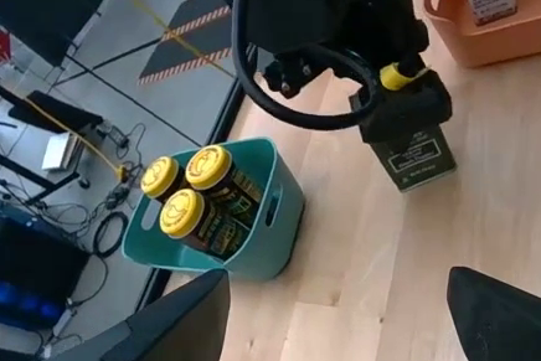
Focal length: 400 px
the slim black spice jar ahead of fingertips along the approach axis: 24 centimetres
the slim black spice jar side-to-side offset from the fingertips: 8 centimetres right
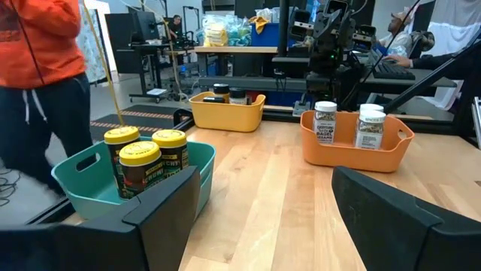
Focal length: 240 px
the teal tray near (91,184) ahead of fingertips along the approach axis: 24 centimetres
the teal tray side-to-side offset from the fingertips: 25 centimetres left
